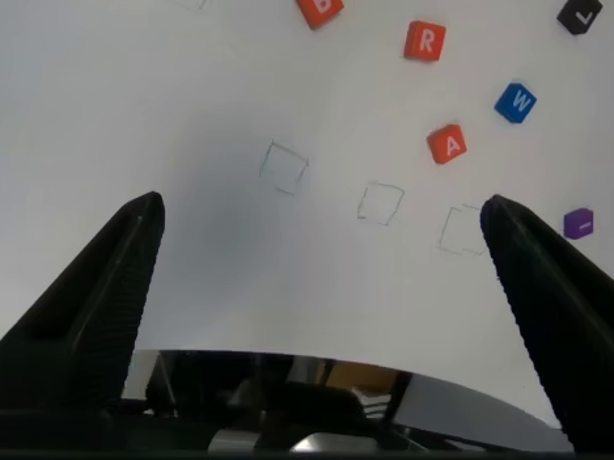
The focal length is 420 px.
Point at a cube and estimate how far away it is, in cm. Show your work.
Position in the image: (517, 100)
Endpoints: (502, 93), (529, 112)
Size in pixels = √((529 - 502)² + (112 - 93)²) = 33 px
True size ≈ 3.5 cm
Depth = focal length × true size / size in pixels = 420 × 3.5 / 33 = 44.5 cm
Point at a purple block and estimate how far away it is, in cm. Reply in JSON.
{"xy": [580, 216], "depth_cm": 50.5}
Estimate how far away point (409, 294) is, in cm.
48.5
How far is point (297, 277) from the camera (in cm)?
43.8
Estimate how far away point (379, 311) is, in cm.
48.1
